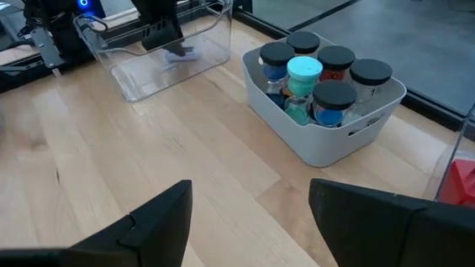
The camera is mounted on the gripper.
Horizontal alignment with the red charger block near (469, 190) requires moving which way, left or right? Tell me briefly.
Confirmed: right.
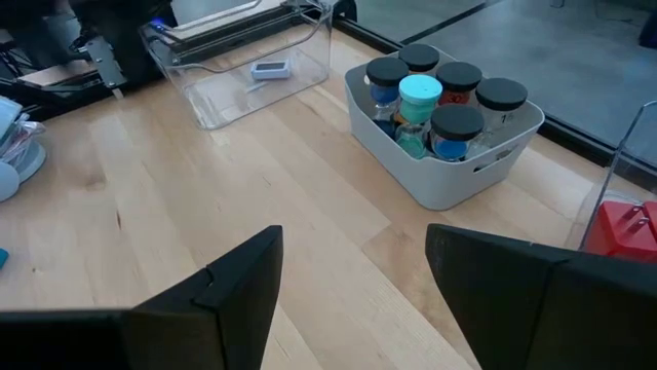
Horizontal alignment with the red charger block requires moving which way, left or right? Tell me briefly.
Confirmed: right.
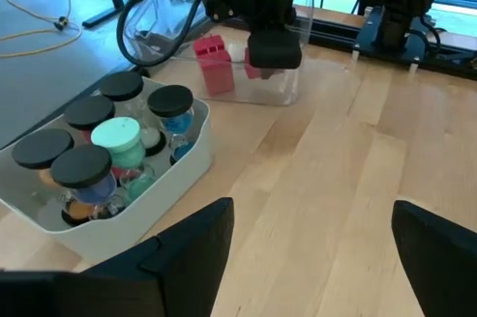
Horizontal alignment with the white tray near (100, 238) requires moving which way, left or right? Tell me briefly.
Confirmed: left.
